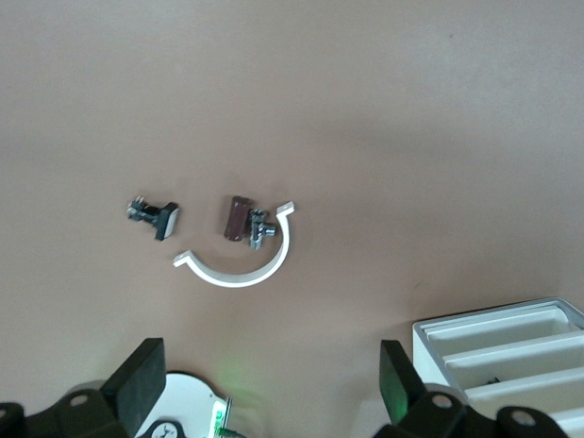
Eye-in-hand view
which one is more distant the point at <543, 394> or the point at <330, 417>
A) the point at <543, 394> B) the point at <330, 417>
Answer:
B
Is the camera closer to the point at <333, 210> than to the point at <458, 331>?
A) Yes B) No
Answer:
A
please estimate depth for the point at <158, 354>
A) 306 mm B) 646 mm C) 145 mm
Answer:
C
